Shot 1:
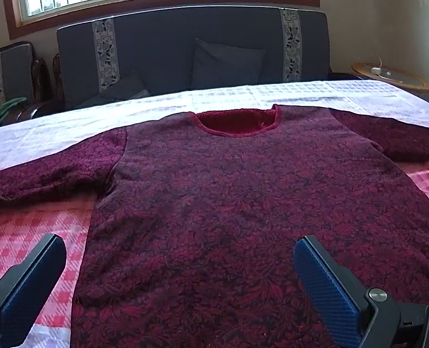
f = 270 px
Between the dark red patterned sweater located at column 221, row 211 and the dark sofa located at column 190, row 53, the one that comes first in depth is the dark red patterned sweater.
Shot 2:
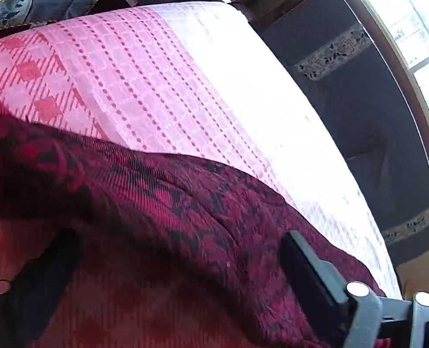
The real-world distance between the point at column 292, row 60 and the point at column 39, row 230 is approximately 1235 millimeters.
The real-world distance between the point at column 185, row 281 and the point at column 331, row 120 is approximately 1216 millimeters.
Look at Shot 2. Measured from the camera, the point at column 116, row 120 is 155 millimeters away.
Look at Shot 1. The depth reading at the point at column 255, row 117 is 496 millimeters.
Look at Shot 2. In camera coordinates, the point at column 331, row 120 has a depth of 1173 millimeters.
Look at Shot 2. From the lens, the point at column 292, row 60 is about 1123 millimeters away.
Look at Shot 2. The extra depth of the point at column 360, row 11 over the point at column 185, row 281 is 859 millimeters.
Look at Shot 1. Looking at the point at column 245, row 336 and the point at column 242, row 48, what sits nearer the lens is the point at column 245, row 336.
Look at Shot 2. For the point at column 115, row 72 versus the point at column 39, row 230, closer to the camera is the point at column 39, row 230.
